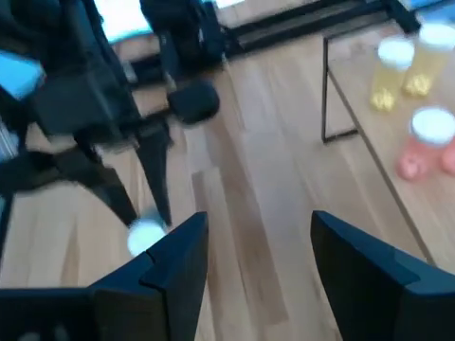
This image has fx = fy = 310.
Q1. Holding the yellow bottle at pixel <436, 42> still, which way must the gripper be shifted, right or left as the camera sees it, to end up at the yellow bottle at pixel <436, 42>? Answer in JSON.
A1. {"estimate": "right"}

Q2. Would a gripper entering from the right border of the photo reach the yellow bottle at pixel <436, 42> sooner than one entering from the left border? Answer in JSON.
A2. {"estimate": "yes"}

